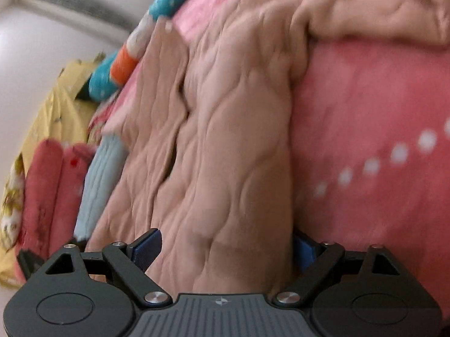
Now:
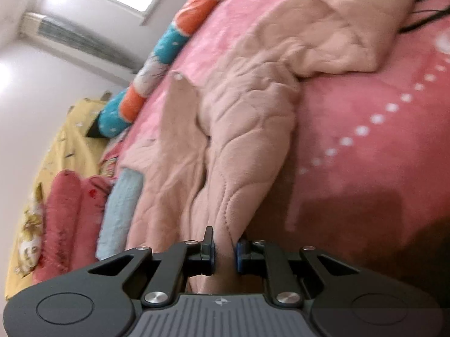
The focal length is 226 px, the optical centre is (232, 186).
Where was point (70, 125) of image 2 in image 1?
[60, 89]
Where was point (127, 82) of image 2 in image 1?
[121, 44]
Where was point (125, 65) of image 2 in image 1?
[121, 26]
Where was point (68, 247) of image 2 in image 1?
[47, 222]
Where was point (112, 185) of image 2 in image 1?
[94, 154]
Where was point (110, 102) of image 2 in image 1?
[102, 64]
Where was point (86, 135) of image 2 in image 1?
[76, 99]
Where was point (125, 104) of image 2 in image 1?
[116, 66]
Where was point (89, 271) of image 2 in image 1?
on the gripper
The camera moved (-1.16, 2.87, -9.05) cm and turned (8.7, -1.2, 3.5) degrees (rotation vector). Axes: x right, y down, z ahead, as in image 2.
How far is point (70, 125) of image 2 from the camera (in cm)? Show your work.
Match in image 1: (60, 89)
Lens distortion: too large to triangulate
Depth ≈ 141.7 cm
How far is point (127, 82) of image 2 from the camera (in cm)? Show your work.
Match in image 1: (121, 44)
Lens distortion: too large to triangulate
Depth ≈ 220.5 cm
